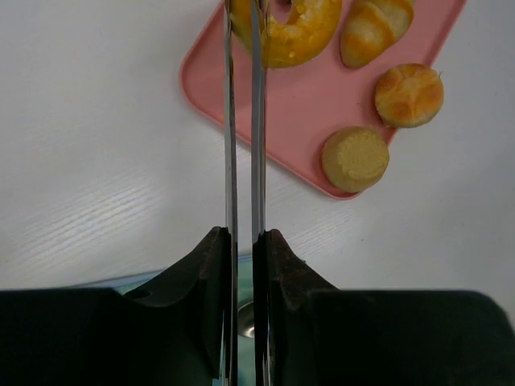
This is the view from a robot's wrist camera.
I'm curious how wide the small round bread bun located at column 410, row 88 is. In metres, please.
0.065 metres.
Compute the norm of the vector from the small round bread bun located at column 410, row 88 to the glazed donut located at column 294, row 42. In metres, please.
0.160 metres.
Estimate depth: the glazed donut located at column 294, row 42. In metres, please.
0.200 metres.
